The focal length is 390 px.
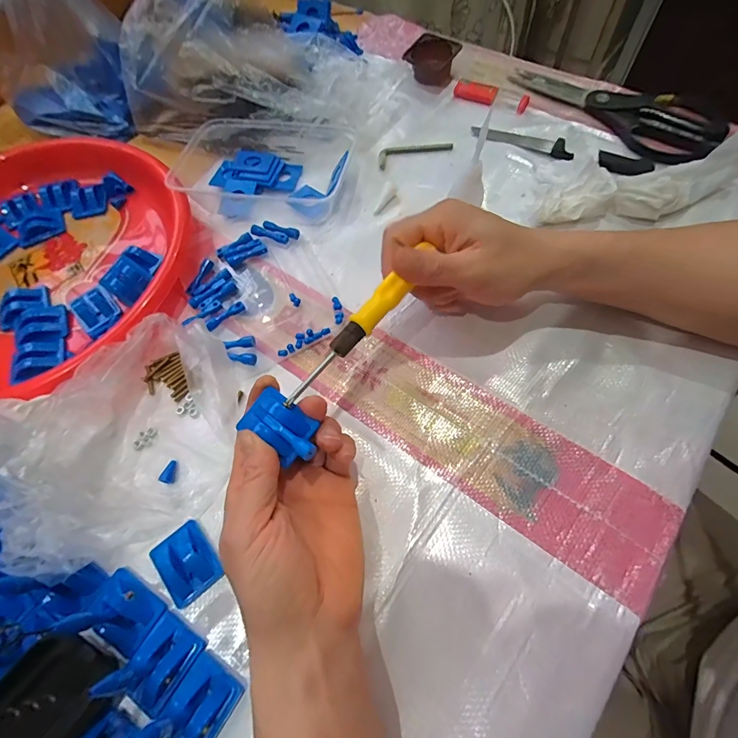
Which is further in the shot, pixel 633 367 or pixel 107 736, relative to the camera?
pixel 633 367

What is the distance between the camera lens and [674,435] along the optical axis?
0.28m

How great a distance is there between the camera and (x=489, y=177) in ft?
1.31

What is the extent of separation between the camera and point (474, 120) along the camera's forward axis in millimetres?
435

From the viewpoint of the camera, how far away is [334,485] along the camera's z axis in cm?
25.1

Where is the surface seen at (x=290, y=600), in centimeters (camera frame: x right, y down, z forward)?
(-3.9, 11.4, 19.2)

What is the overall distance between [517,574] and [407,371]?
0.510 feet

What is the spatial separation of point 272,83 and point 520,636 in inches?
19.39

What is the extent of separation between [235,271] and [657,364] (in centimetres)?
36.4

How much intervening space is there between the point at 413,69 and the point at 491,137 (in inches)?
5.00

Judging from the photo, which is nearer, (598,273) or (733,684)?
(598,273)

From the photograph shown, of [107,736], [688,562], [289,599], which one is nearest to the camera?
[289,599]

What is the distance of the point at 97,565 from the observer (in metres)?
0.26

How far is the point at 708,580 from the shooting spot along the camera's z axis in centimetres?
39.8

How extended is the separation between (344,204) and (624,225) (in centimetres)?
26.8

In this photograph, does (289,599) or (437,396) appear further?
(437,396)

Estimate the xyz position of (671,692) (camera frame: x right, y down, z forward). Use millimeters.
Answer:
(274, 293, 354)

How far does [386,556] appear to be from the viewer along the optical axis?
25.2cm

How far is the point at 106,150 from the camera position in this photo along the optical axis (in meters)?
0.41

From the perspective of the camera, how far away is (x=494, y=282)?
252 mm

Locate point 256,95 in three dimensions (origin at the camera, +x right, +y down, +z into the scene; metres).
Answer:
(-0.112, -0.273, 0.390)

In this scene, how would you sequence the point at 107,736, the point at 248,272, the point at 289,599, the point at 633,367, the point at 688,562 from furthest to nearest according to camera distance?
the point at 688,562 → the point at 248,272 → the point at 633,367 → the point at 107,736 → the point at 289,599

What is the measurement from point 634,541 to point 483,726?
0.14 metres
